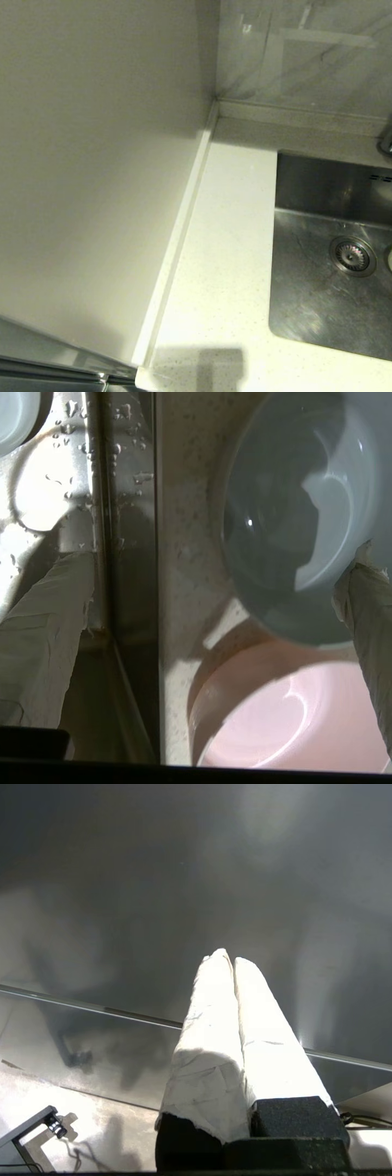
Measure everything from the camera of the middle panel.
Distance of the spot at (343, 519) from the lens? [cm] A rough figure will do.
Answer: 20 cm
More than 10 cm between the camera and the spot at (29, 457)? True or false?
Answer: true
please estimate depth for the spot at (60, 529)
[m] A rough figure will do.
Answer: 0.36 m
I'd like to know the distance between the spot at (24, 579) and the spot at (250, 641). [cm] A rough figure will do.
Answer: 27 cm
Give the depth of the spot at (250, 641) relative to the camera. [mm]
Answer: 206 mm
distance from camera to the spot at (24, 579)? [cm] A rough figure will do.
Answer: 36 cm
